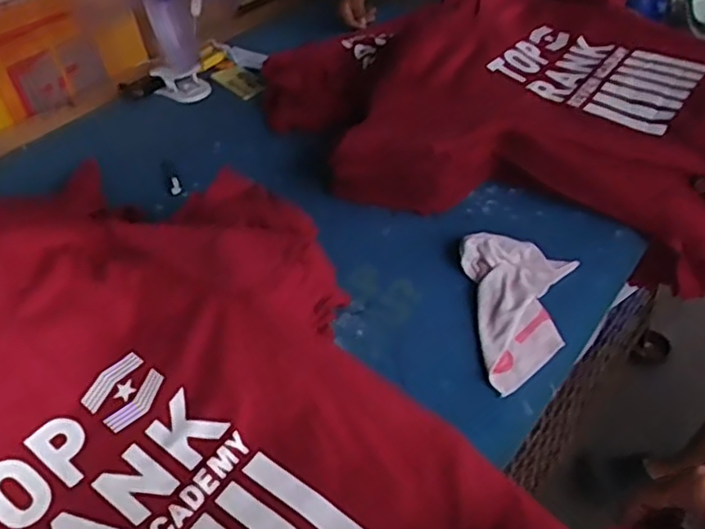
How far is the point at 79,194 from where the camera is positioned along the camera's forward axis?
108.4 centimetres

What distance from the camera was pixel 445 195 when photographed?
1024 mm

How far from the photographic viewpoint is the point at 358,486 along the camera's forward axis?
22.21 inches

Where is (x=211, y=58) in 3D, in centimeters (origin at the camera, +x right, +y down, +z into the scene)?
(-34.2, -50.0, 156.3)

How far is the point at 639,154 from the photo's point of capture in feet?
3.179

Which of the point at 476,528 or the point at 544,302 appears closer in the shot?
the point at 476,528

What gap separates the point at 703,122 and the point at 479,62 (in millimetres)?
376

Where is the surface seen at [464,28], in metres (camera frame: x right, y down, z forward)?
(0.204, -0.430, 1.171)

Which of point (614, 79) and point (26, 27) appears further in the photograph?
point (26, 27)

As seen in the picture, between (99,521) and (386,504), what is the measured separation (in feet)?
0.815

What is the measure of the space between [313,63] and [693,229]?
0.798 metres

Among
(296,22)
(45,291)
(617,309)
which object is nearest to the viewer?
(45,291)

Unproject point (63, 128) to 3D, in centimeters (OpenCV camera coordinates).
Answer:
(-62.4, -29.4, 138.9)

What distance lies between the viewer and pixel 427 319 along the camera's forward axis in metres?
0.869

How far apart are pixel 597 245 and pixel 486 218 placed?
0.181 m

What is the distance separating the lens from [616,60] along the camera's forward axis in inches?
46.41

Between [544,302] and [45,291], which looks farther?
[544,302]

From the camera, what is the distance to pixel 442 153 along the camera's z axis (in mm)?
989

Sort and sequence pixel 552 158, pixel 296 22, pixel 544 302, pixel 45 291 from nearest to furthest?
pixel 45 291 → pixel 544 302 → pixel 552 158 → pixel 296 22

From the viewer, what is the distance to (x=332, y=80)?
1.288 meters

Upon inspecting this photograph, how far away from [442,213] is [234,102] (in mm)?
615

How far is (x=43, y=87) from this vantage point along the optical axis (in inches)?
58.58

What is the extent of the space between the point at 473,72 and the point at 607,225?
1.143 ft
